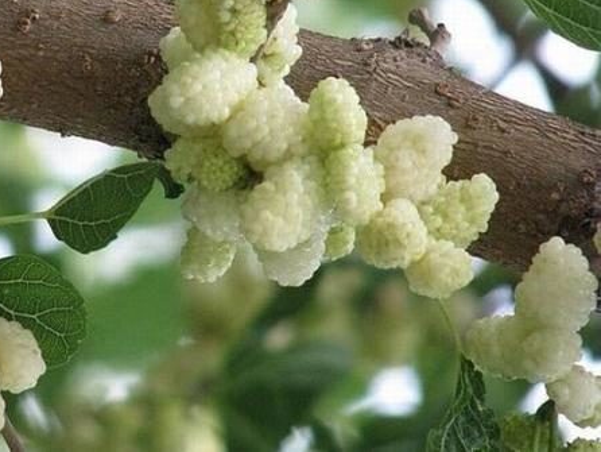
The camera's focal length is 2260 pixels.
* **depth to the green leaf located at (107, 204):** 483mm
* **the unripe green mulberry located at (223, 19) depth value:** 417mm
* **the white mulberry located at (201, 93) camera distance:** 414mm
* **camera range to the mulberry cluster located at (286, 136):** 417mm
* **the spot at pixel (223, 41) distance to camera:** 419mm
